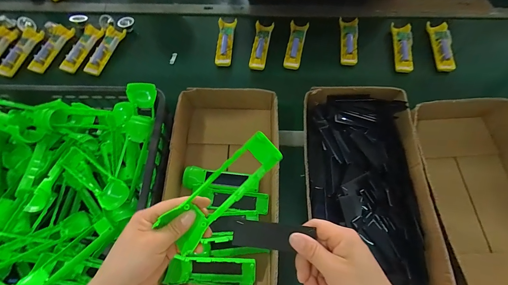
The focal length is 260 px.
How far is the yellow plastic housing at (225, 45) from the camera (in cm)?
75.2
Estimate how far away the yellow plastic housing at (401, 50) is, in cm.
73.5
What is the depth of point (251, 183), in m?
0.295
